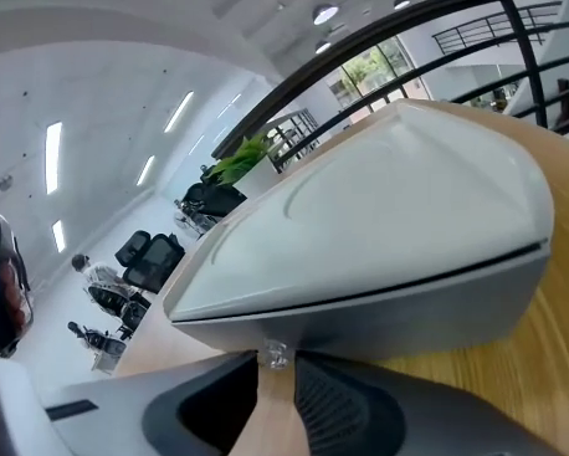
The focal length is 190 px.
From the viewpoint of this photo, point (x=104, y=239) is 151.2 in away.
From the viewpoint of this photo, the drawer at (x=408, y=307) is 2.0 in away.
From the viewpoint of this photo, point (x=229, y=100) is 177.8 in away.
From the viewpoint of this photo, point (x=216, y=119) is 188.5 in away.
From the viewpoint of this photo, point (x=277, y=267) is 4.1 in away.
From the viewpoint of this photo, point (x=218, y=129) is 192.9 in away.
